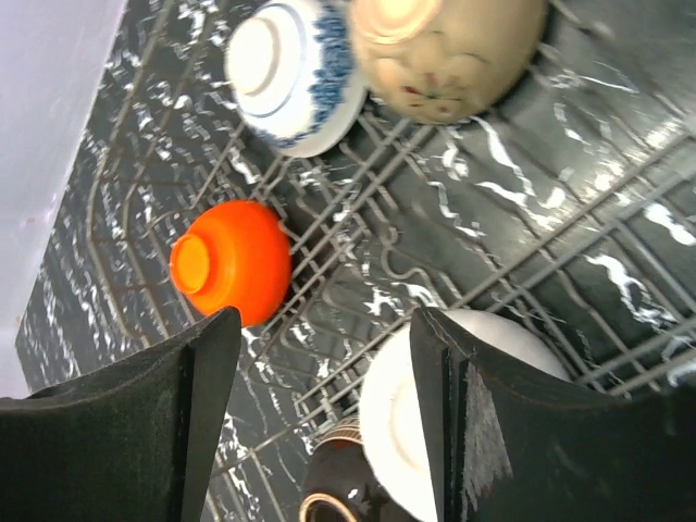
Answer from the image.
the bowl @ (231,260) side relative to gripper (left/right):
left
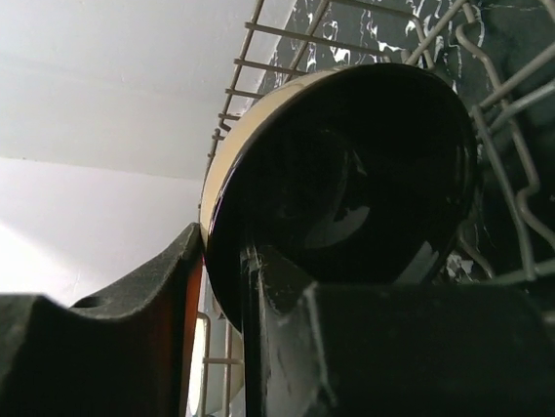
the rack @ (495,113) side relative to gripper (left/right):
right
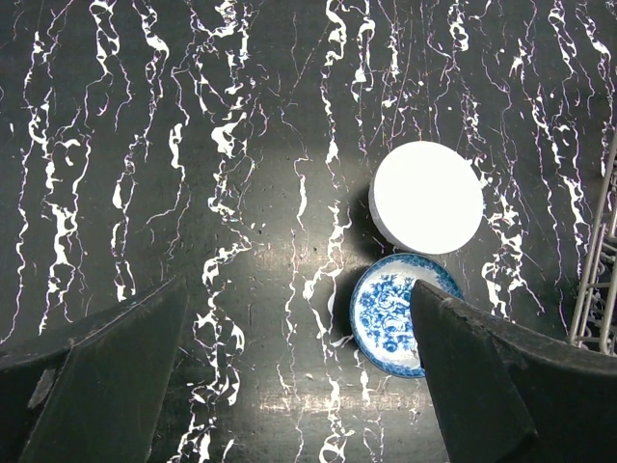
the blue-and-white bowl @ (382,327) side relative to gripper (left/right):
right
